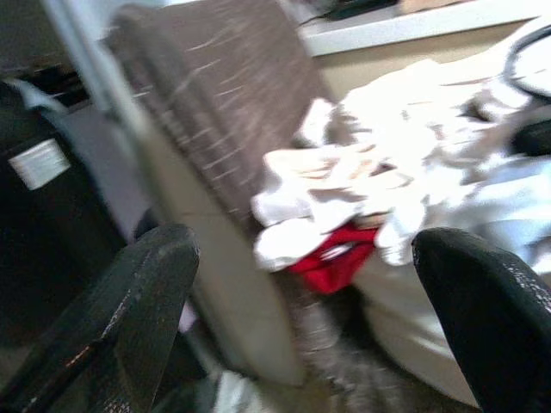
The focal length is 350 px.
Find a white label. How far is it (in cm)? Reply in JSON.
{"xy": [43, 163], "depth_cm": 49.5}
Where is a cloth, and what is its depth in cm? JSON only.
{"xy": [328, 274], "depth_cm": 37.9}
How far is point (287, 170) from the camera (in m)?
0.367
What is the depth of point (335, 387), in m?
0.520
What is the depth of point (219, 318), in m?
0.860
